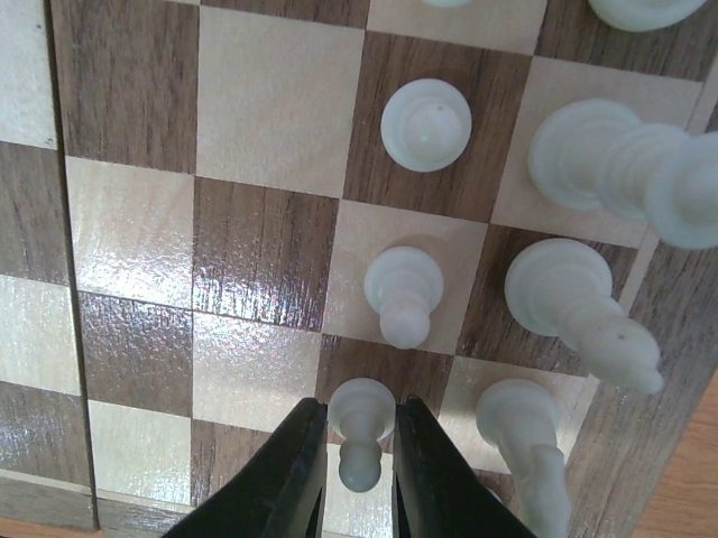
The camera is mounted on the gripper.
**Question:** I want to know how far the surface at (258, 428) is from the camera. In mm, please.
**Answer:** About 110 millimetres

**Question:** Is the surface at (420, 57) or is the surface at (217, 450) the farther one from the camera?
**Answer:** The surface at (217, 450)

**Question:** Please tell me the depth of the surface at (342, 218) as seen from the camera. In mm, please.
**Answer:** About 89 millimetres

